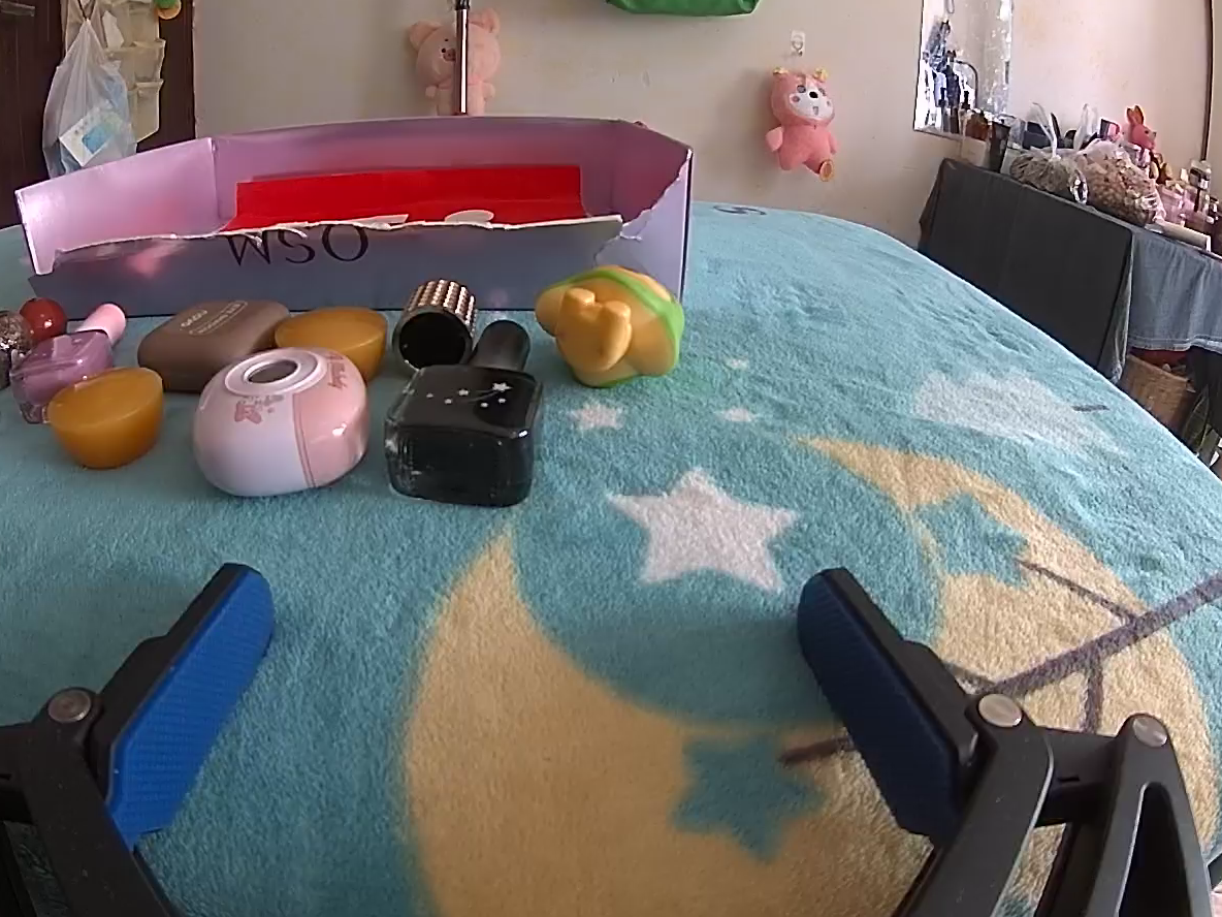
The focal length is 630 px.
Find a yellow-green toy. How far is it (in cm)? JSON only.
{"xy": [616, 323], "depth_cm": 17.4}
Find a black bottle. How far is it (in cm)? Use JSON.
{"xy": [461, 430], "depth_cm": 13.4}
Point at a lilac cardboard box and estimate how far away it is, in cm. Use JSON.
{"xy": [106, 225], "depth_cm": 29.6}
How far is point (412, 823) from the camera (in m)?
0.073
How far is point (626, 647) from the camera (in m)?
0.104
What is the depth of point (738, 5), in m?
1.030
